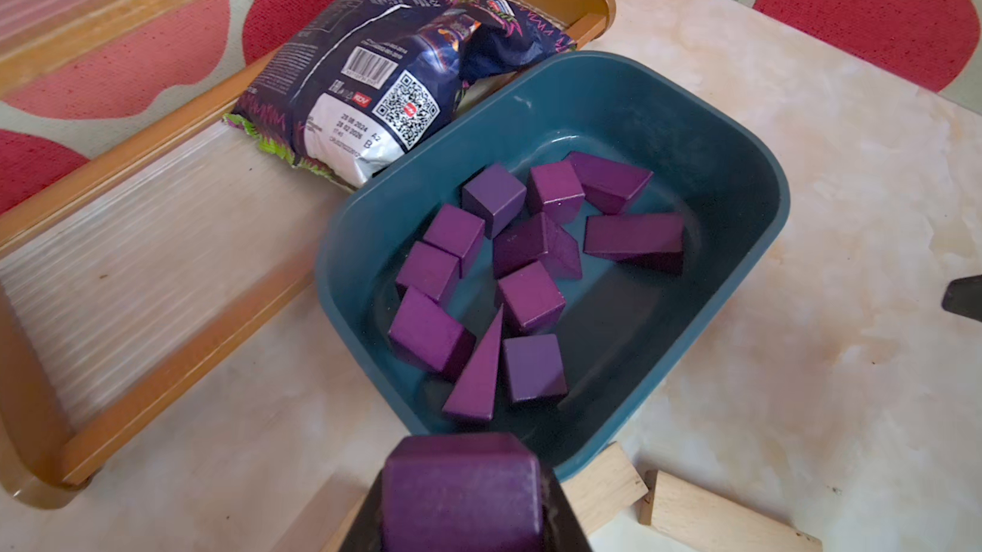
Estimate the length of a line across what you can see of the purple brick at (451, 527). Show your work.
Physical size ≈ 2.8 cm
Edges: (381, 527), (542, 527)
Apparent size = 542 - 381 = 161 px
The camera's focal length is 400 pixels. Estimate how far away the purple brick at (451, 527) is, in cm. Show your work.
Depth = focal length * physical size / apparent size = 400 * 2.8 / 161 = 7.0 cm
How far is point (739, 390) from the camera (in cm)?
23.1
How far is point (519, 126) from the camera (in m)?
0.277
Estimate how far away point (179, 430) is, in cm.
22.7
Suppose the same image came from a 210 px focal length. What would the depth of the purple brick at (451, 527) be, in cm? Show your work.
Depth = focal length * physical size / apparent size = 210 * 2.8 / 161 = 3.7 cm
